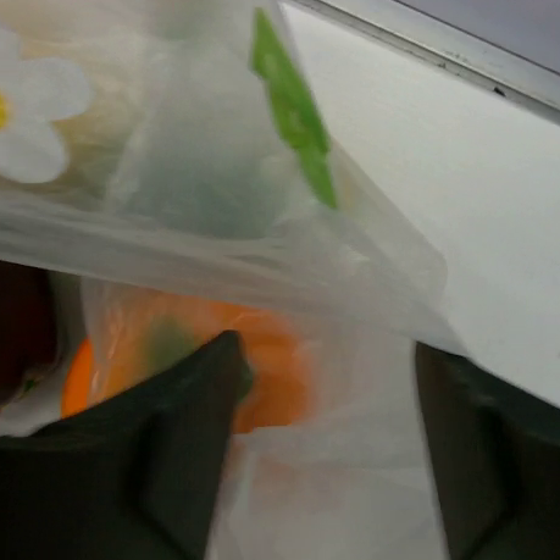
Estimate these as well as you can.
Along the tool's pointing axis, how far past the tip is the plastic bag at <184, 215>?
6.7 centimetres
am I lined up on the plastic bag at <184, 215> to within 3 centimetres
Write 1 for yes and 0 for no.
0
